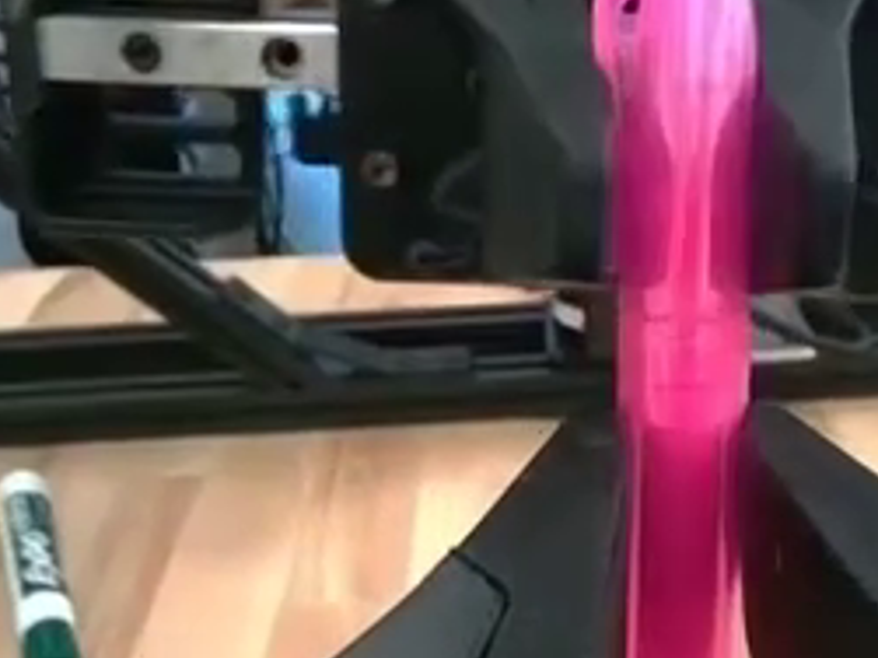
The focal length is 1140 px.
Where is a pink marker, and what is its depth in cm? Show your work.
Location: (673, 5)
Opposite edges: (616, 391), (745, 386)
Apparent size = sqrt((745 - 616)^2 + (391 - 386)^2) = 129 px
Physical size ≈ 1.2 cm
Depth = focal length * physical size / apparent size = 1140 * 1.2 / 129 = 10.6 cm
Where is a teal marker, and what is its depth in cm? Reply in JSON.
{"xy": [26, 505], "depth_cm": 41.7}
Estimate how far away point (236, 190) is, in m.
0.179
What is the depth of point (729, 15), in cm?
10.3
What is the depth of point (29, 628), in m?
0.358
